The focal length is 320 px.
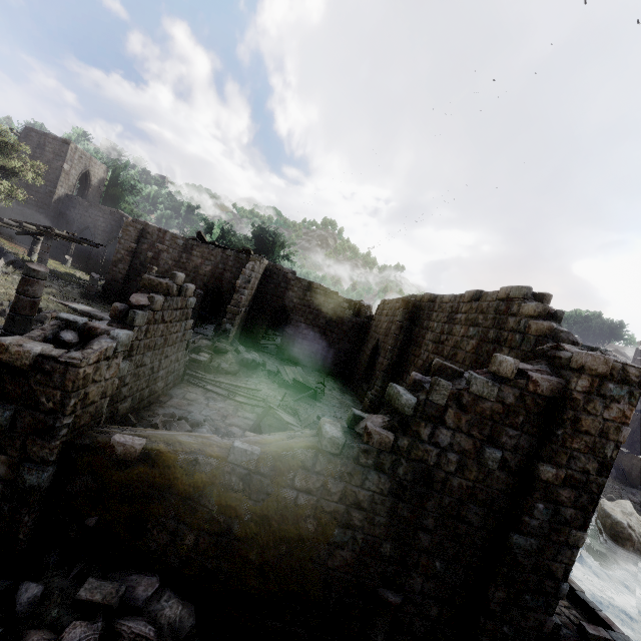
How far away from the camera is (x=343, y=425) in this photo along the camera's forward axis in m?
14.6

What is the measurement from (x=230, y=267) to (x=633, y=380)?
23582mm

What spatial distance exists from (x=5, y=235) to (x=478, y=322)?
38048 millimetres

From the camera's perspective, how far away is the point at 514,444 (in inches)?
246

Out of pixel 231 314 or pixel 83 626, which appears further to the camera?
pixel 231 314

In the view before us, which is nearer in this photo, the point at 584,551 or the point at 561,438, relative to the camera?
the point at 561,438

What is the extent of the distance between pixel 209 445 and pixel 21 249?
101 ft

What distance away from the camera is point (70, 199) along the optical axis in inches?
1194

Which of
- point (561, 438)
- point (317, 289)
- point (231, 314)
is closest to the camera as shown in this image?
point (561, 438)

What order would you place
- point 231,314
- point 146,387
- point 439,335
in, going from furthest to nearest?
point 231,314 > point 439,335 > point 146,387

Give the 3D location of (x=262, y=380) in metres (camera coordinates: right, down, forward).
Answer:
(-3.18, 3.29, 17.69)

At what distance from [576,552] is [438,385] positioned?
4.13 metres

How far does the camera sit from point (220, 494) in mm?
5961

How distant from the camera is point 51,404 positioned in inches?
208

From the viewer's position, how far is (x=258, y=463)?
237 inches

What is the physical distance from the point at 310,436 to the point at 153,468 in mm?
2945

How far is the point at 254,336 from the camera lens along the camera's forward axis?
25.4 m

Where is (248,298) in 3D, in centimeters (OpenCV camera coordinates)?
(-506, -152, 2262)

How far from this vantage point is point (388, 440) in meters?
6.11

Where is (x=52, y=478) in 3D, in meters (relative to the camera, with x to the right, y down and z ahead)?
(-4.62, 2.72, 5.52)

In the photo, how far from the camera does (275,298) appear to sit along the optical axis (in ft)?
83.1

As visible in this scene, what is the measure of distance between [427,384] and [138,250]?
81.9 feet

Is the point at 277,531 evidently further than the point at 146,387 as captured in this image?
No
